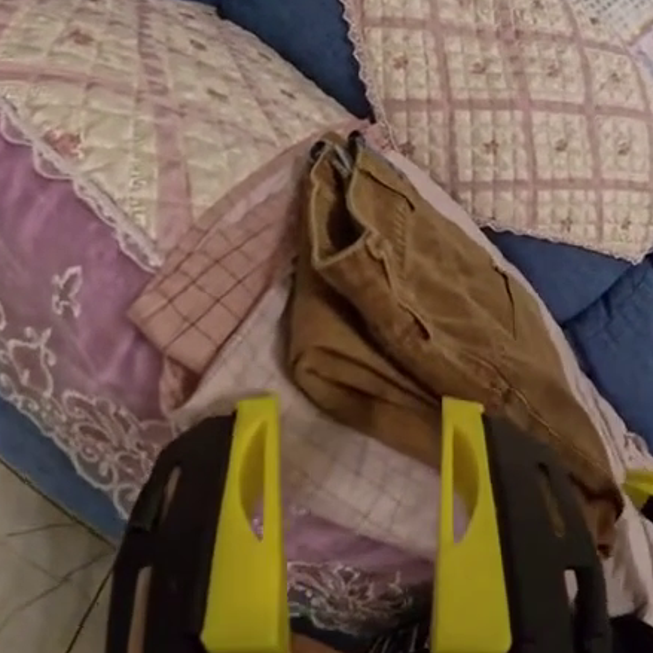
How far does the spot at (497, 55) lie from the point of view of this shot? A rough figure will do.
Roughly 1.17m.
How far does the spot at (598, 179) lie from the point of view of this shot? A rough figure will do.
Roughly 1.32m.
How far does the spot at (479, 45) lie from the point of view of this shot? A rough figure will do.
Roughly 1.16m.
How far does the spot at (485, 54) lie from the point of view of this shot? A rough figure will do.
Roughly 1.17m.
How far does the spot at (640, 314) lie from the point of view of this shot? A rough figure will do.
Roughly 1.50m.
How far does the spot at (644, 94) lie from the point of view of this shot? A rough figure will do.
Roughly 1.27m.
